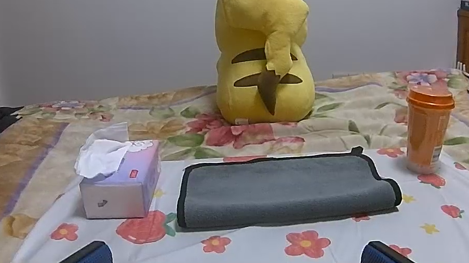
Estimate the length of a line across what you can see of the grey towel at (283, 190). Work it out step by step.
Physical size ≈ 29.5 cm
Endpoints: (178, 201), (392, 179)
Apparent size = √((392 − 178)² + (201 − 179)²) = 215 px
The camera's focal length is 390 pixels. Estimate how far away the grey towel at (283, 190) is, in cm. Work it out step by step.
Distance = focal length × physical size / apparent size = 390 × 29.5 / 215 = 53.5 cm
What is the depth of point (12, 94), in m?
1.803
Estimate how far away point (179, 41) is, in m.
1.787
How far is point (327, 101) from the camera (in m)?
1.024
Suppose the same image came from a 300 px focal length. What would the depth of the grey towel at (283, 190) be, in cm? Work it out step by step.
Distance = focal length × physical size / apparent size = 300 × 29.5 / 215 = 41.2 cm
